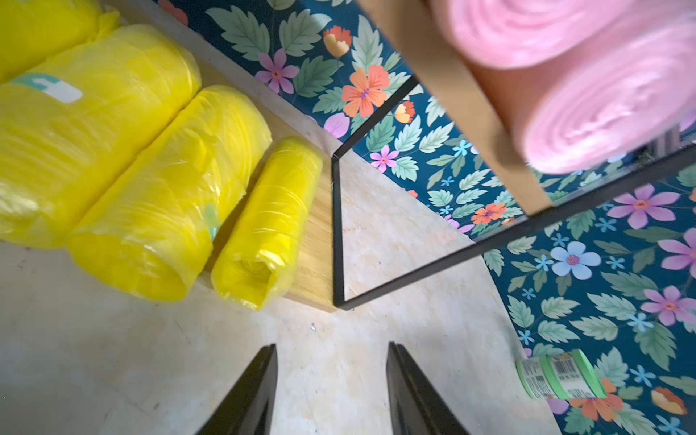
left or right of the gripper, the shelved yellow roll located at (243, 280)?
Left
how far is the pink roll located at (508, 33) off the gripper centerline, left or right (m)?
0.040 metres right
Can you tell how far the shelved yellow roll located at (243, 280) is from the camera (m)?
0.155 metres
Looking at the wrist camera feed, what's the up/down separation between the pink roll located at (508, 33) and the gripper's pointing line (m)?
0.099 metres up
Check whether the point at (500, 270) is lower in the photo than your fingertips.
No
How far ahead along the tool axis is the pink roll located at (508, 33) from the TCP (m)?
0.007 metres
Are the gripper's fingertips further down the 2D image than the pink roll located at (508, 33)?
Yes
